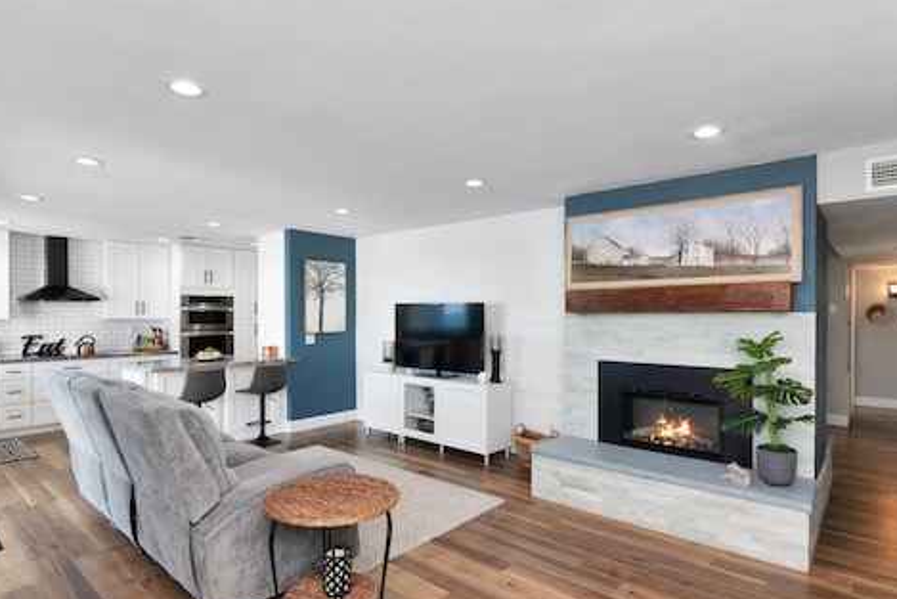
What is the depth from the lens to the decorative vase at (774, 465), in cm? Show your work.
Edges: (776, 446), (776, 486)
Actual size across the line of sight ≈ 24.7 cm
Size in the image = 486 - 446 = 40 px
Focal length ≈ 520 px
Distance from the camera = focal length · actual size / size in the image = 520 · 24.7 / 40 = 321.1 cm
